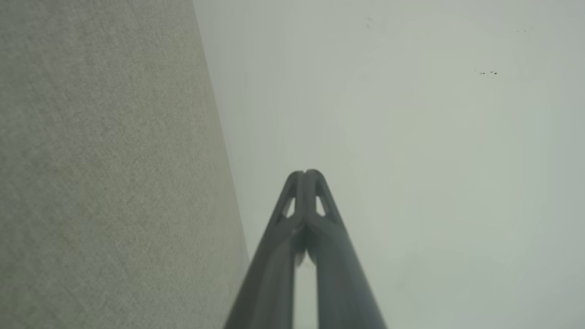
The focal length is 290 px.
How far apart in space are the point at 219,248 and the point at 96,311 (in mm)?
213

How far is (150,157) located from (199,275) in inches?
6.34

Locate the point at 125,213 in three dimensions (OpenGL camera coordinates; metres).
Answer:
(-0.119, -0.035, -0.215)

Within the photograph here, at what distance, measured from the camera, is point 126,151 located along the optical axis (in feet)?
0.708

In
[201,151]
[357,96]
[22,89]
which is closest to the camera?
[22,89]

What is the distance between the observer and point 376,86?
0.536m

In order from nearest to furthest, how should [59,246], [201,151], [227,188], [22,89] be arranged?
[22,89], [59,246], [201,151], [227,188]

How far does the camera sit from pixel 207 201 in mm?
365

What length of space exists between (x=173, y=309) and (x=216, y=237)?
4.74 inches

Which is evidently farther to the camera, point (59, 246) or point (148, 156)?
point (148, 156)

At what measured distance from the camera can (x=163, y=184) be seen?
26.5 centimetres

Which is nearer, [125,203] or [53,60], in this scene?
[53,60]

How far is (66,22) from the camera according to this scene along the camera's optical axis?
16.3 cm

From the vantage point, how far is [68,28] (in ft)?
0.543

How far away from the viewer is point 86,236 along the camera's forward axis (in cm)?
18.0

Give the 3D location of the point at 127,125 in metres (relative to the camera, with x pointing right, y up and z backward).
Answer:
(-0.120, 0.029, -0.217)

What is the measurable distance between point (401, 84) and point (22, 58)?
1.720ft

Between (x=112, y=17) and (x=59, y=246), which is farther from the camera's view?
(x=112, y=17)

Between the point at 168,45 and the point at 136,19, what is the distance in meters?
0.051

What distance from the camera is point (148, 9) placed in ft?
0.799

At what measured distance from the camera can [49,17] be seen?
0.153m

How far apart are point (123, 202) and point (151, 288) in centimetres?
8.2

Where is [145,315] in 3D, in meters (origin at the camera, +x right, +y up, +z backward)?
(-0.117, -0.120, -0.237)
